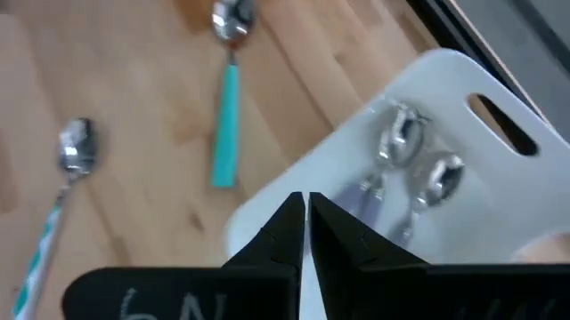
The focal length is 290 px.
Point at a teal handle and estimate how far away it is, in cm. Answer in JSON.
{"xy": [224, 168], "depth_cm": 24.2}
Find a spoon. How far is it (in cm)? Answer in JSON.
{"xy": [77, 137], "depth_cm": 24.3}
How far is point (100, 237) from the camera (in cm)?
23.9
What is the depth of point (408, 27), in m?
0.277
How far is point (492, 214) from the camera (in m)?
0.216
